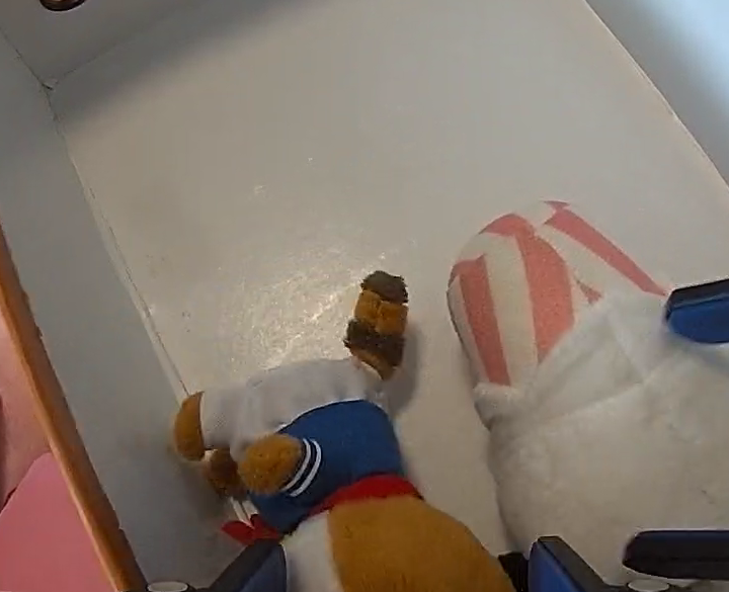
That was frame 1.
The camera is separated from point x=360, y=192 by 10.6 inches.
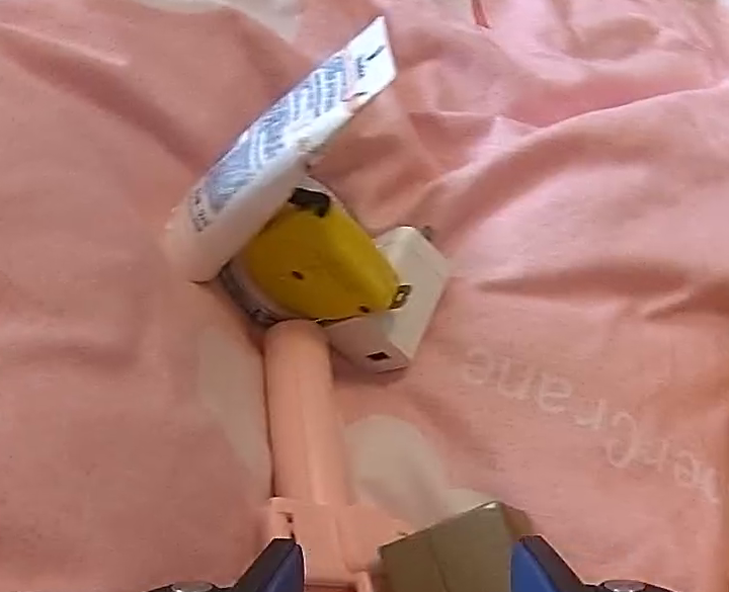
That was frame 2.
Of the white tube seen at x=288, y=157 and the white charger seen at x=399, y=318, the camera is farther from the white charger.
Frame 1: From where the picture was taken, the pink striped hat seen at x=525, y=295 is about 7.4 inches away.
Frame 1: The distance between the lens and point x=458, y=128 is 10.8 inches.
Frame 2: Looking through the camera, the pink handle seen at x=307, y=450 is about 11.3 inches away.
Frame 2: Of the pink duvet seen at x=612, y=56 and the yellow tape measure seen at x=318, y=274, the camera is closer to the yellow tape measure.
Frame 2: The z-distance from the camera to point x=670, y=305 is 13.9 inches.
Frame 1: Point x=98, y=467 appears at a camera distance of 5.7 inches.
